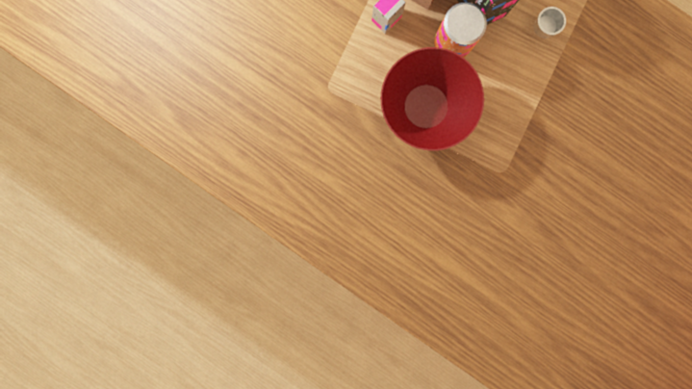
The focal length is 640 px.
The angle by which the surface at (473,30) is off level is 0 deg.
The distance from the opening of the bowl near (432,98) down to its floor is 7.9 centimetres.
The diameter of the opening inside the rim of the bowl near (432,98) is 16.2 centimetres.
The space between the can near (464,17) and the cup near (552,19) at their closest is 10.6 centimetres.
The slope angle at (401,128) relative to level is 61 deg.
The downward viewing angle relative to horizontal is 89 deg.
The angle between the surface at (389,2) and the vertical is 90 deg.
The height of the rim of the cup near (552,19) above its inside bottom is 3.2 centimetres.
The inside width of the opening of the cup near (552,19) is 4.1 centimetres.
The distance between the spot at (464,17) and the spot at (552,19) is 21.1 centimetres.
